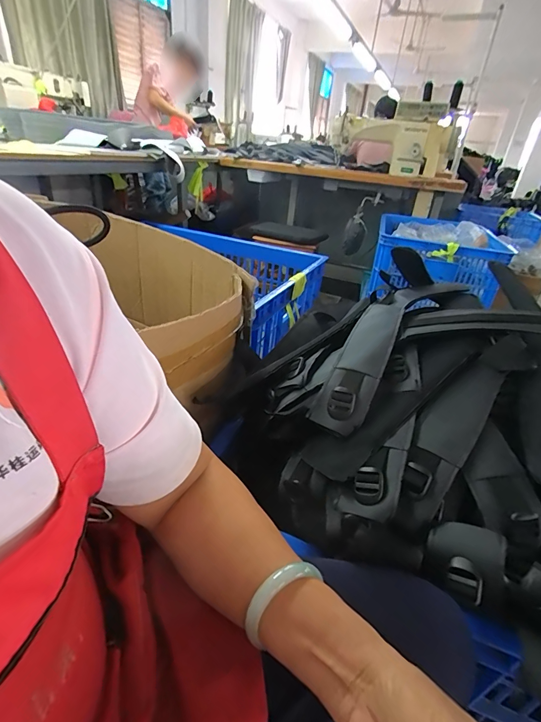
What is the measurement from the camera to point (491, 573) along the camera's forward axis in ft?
1.136

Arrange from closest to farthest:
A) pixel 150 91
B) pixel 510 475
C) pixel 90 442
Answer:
pixel 90 442 → pixel 510 475 → pixel 150 91

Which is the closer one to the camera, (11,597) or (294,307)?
(11,597)

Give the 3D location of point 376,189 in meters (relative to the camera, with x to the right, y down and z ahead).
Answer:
(0.482, -0.776, 1.666)

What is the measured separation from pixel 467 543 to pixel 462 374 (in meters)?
0.223

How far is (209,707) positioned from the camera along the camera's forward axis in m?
0.267

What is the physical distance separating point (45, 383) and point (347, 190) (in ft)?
6.040

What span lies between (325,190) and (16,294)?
1834mm

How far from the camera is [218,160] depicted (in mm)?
1745

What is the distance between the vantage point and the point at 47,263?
0.647 ft

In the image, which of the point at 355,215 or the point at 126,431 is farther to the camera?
the point at 355,215

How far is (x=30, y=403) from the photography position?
183 millimetres

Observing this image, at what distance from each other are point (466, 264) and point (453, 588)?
105.7cm

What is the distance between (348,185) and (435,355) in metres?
1.457

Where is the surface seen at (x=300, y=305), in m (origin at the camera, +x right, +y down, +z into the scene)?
(0.096, -0.180, 1.200)

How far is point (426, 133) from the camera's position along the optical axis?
5.064 feet

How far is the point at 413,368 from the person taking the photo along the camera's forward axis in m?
0.504

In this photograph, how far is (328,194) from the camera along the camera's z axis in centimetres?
178.6

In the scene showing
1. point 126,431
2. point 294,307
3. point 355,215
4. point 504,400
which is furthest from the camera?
point 355,215

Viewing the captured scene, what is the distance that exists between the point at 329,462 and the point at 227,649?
20.5cm

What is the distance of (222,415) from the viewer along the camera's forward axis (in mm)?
555

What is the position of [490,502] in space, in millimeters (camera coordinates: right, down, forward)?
(235, 152, 394)

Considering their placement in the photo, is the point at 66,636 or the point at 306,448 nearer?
the point at 66,636
